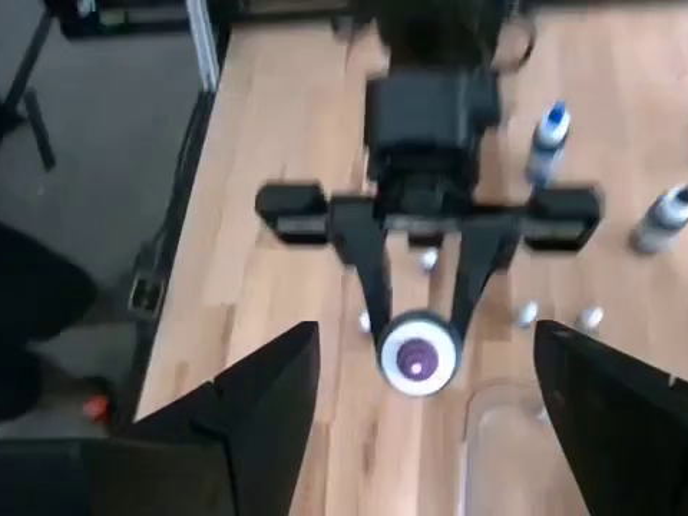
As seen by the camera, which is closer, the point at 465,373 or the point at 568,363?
the point at 568,363

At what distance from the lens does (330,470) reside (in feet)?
1.562

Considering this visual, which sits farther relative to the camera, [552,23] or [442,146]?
[552,23]

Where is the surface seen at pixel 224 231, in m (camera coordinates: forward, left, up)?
(0.598, 0.147, 0.033)

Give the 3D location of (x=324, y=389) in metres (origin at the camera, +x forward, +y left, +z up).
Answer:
(0.505, 0.020, -0.141)

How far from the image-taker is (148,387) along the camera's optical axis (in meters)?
0.558

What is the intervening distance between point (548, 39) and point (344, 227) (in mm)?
507

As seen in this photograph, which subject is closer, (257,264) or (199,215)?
(257,264)

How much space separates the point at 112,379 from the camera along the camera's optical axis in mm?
1541

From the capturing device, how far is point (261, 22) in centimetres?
71.8

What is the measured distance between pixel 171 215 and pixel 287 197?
412mm

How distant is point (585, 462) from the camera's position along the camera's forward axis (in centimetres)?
8.1

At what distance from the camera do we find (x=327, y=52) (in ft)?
2.184

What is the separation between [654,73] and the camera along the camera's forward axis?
1.740 ft

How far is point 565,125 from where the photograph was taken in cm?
43.5

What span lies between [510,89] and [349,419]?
1.445 feet

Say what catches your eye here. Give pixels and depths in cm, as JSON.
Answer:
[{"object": "wooden table", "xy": [281, 144], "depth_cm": 62.6}]

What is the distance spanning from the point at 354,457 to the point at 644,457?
0.447 meters
